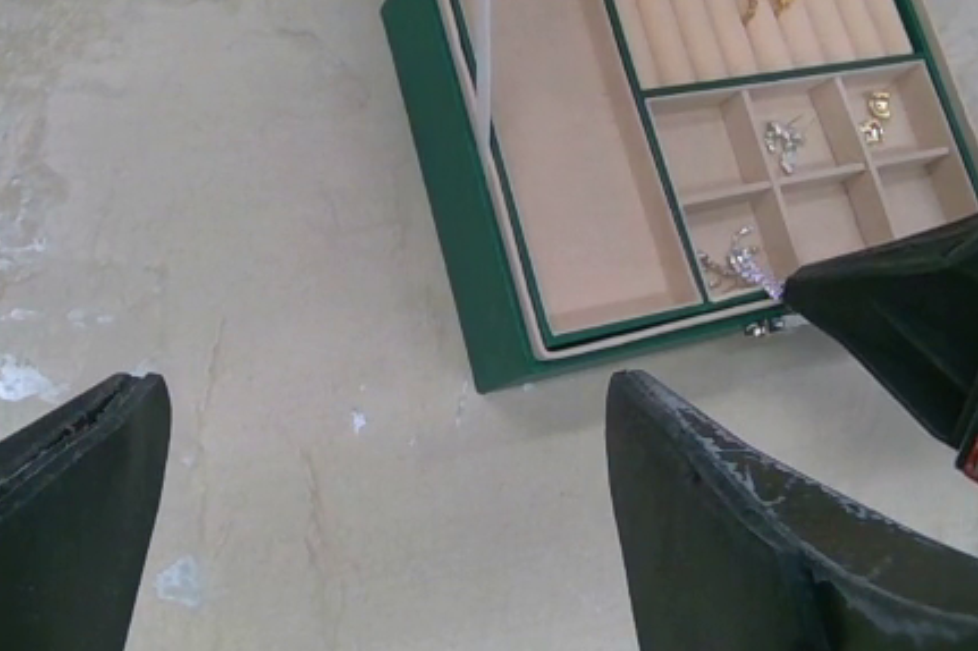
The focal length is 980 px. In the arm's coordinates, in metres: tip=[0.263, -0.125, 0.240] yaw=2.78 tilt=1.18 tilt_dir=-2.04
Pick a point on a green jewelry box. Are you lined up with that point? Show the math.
Green jewelry box: pixel (729, 139)
Going straight down, the gripper lands at: (251, 498)
Error right in the picture ≈ 0.182 m
Error up in the picture ≈ 0.145 m
Picture right, in the arm's axes = (cos(yaw), sin(yaw)) = (cos(2.78), sin(2.78)) = (-0.935, 0.354)
Picture up, in the arm's axes = (-sin(yaw), cos(yaw)) = (-0.354, -0.935)
Move = error right * picture right + error up * picture up = 0.182 * (-0.935, 0.354) + 0.145 * (-0.354, -0.935) = (-0.222, -0.071) m
Target = tip + move = (0.263, -0.125) + (-0.222, -0.071) = (0.041, -0.196) m
Distance to move = sqrt((-0.222)^2 + (-0.071)^2) = 0.233 m
Lined up (within 0.02 m)? 0.233 >= 0.02, so no
